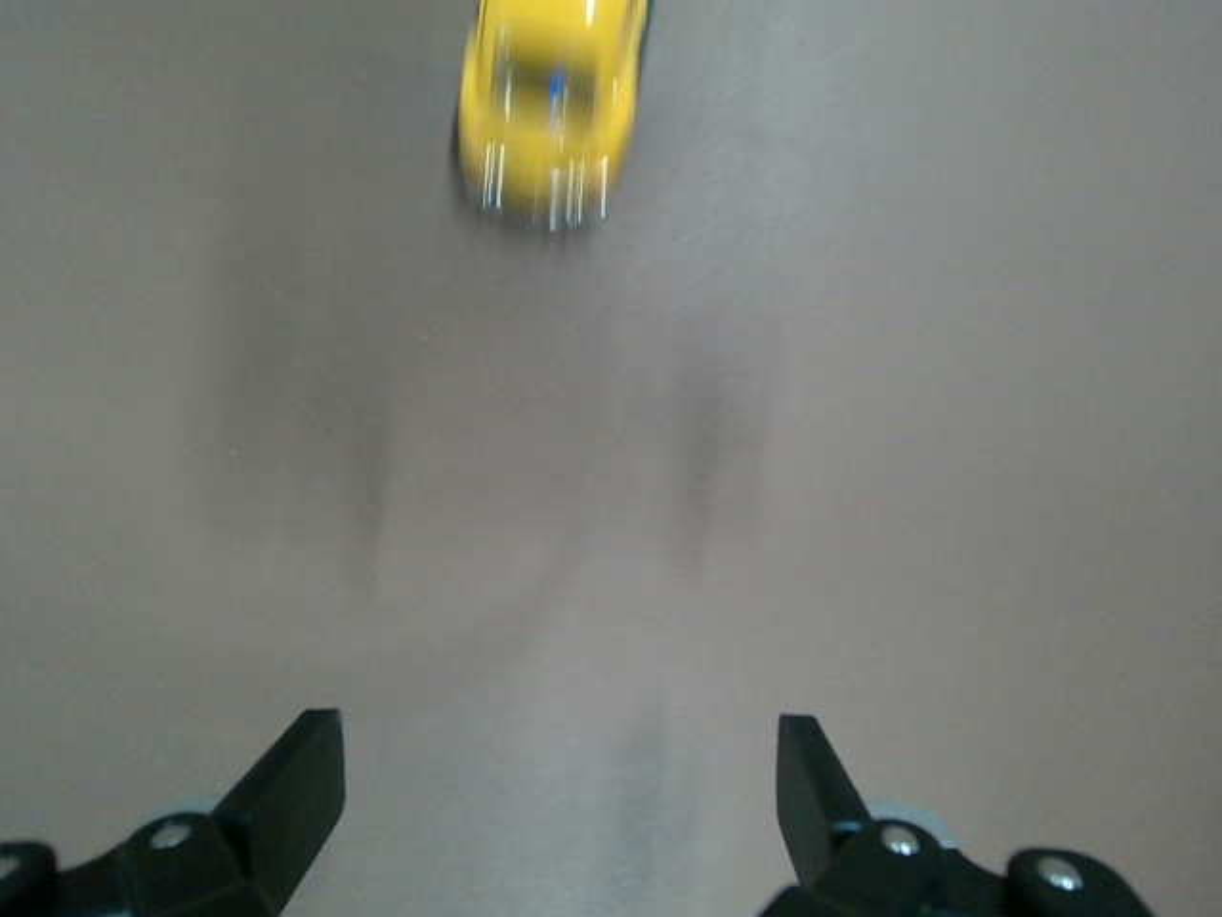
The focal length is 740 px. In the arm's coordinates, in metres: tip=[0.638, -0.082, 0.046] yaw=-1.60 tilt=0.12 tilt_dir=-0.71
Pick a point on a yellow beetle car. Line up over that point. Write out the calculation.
Yellow beetle car: pixel (545, 115)
Spot straight below the gripper: (563, 667)
Error right in the image ~ -0.003 m
Error up in the image ~ 0.140 m
Image right, in the arm's axes = (cos(yaw), sin(yaw)) = (cos(-1.60), sin(-1.60)) = (-0.029, -1.000)
Image up, in the arm's axes = (-sin(yaw), cos(yaw)) = (1.000, -0.029)
Move = error right * image right + error up * image up = -0.003 * (-0.029, -1.000) + 0.140 * (1.000, -0.029) = (0.140, -0.001) m
Goal = tip + move = (0.638, -0.082) + (0.140, -0.001) = (0.778, -0.083) m
Distance to move = sqrt(0.140**2 + (-0.001)**2) = 0.140 m
Lined up before moving (within 0.02 m)? 0.140 >= 0.02, so no
